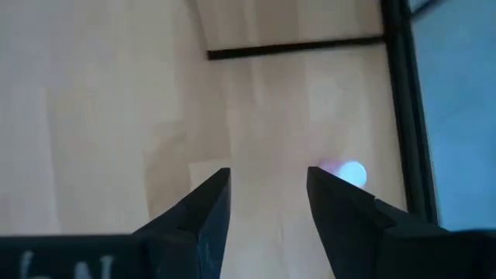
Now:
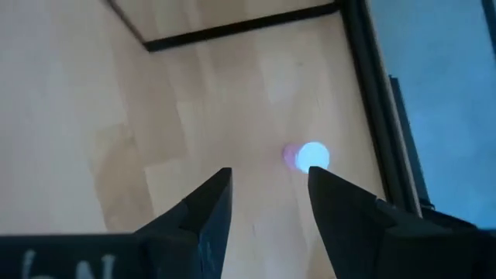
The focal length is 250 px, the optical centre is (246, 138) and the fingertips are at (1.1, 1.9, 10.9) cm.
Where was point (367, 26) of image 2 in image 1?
[412, 62]
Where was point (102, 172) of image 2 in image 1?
[152, 165]
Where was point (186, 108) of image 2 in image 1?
[234, 115]
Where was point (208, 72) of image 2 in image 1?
[258, 85]
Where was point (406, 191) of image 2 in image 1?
[431, 213]
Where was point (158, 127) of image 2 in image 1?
[207, 129]
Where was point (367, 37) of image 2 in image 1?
[410, 72]
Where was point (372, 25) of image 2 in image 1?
[415, 61]
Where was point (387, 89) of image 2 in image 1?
[424, 122]
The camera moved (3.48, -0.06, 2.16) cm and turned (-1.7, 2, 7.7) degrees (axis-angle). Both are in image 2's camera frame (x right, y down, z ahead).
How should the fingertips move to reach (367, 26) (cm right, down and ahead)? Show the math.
Same point in image 1: (412, 62)
Lens distortion: small
Corrected for the turn = (412, 62) rotated by (1.7, -2, -7.7) degrees = (389, 35)
Disparity in x = 389 − 367 = 22 px
Pixels from centre = 389 − 246 = 143 px
Depth = (focal length × move right − pixels from centre × move ahead) / disparity = (250 × 3.48 − 143 × 2.16) / 22 = (870 − 308.88) / 22 = 561.12 / 22 = 25.5 cm
Right of the camera ≈ 12.5 cm
Down from the camera ≈ -11.5 cm
Offset = (right, down, depth) − fingertips = (12.5, -11.5, 25.5) − (1.1, 1.9, 10.9) = (11.4, -13.4, 14.6) cm
Would the fingertips close on that exact spot? no
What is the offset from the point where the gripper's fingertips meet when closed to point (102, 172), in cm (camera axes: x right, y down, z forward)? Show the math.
Same point in image 1: (152, 165)
Lens distortion: small
Corrected for the turn = (152, 165) rotated by (1.7, -2, -7.7) degrees = (146, 171)
Disparity in x = 146 − 102 = 44 px
Pixels from centre = 146 − 246 = -100 px
Depth = (focal length × move right − pixels from centre × move ahead) / disparity = (250 × 3.48 − (-100) × 2.16) / 44 = (870 − (-216)) / 44 = 1086 / 44 = 24.7 cm
Right of the camera = (x − centre x) × depth / focal length = (102 − 246) × 24.7 / 250 = -14.2 cm
Down from the camera = (y − centre y) × depth / focal length = (172 − 138) × 24.7 / 250 = 3.4 cm
Offset = (right, down, depth) − fingertips = (-14.2, 3.4, 24.7) − (1.1, 1.9, 10.9) = (-15.3, 1.5, 13.8) cm
Would the fingertips close on that exact spot? no
